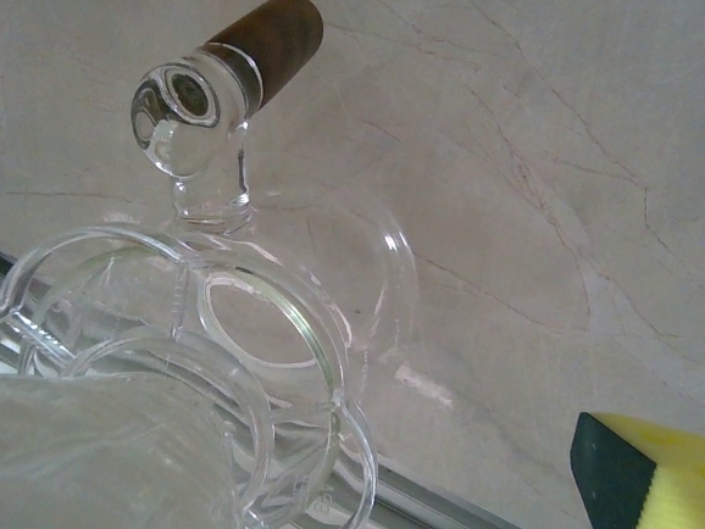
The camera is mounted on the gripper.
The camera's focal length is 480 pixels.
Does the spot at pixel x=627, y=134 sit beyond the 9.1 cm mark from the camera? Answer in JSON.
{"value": true}
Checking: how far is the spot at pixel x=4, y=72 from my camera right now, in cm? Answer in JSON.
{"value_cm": 20.8}
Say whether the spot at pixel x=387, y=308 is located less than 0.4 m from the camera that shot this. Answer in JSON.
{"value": true}
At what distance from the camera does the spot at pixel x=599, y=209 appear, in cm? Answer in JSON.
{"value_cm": 19.5}
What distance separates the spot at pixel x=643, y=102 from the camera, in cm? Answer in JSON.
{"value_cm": 18.5}
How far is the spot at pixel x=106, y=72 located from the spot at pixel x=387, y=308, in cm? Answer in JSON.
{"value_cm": 15.9}
